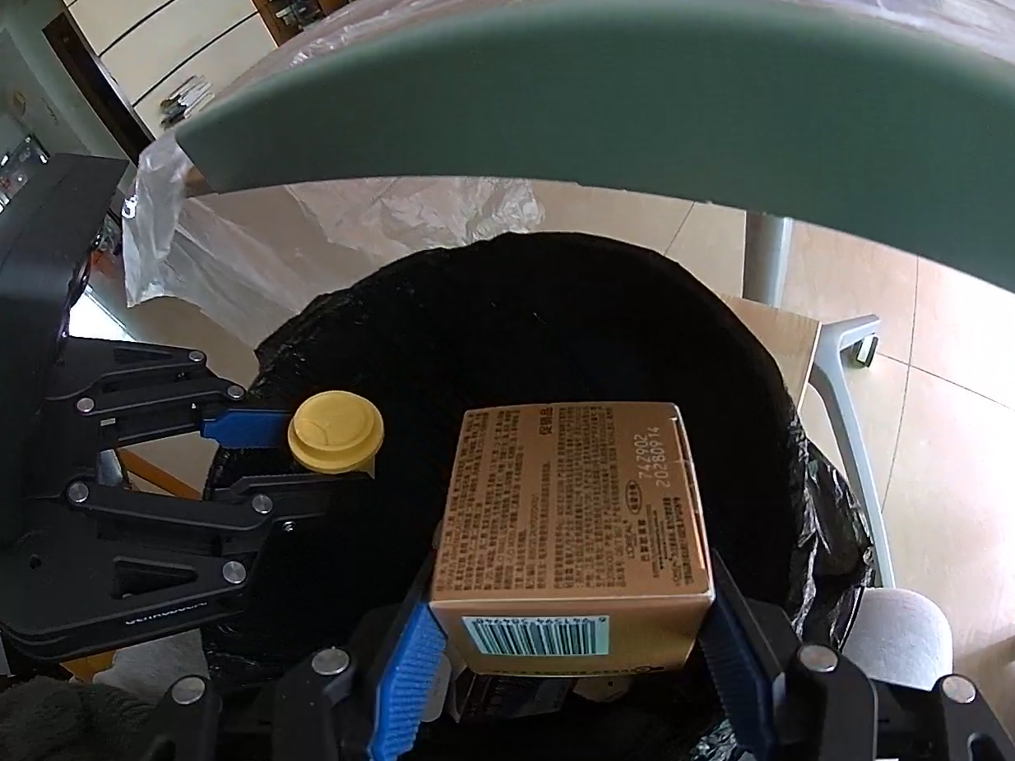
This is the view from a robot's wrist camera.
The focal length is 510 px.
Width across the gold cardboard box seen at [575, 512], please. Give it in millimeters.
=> 56 millimeters
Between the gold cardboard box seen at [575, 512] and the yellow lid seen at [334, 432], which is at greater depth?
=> the yellow lid
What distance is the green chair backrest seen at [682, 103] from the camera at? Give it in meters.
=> 0.067 meters
